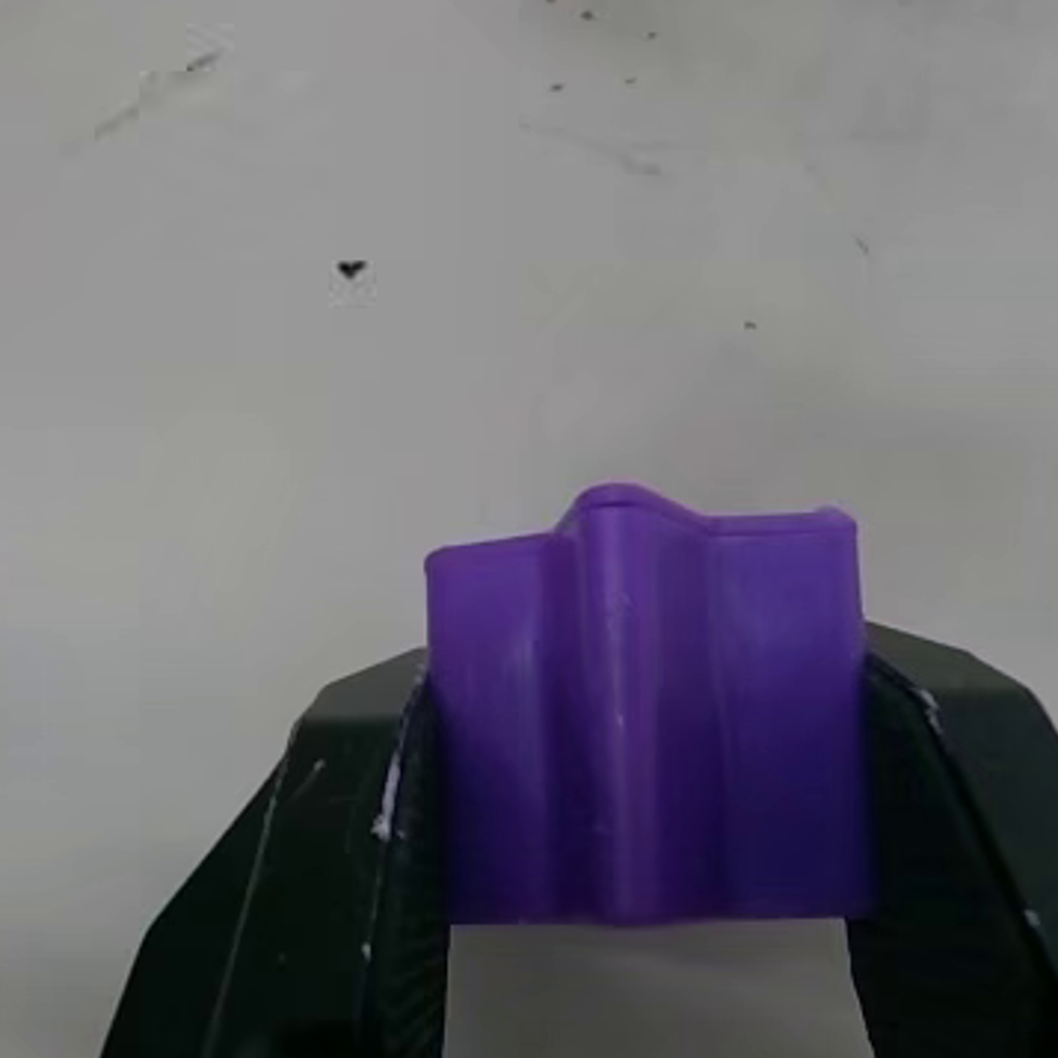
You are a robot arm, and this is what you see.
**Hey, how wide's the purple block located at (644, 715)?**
approx. 3.0 cm

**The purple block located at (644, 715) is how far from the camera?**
approx. 7.6 cm

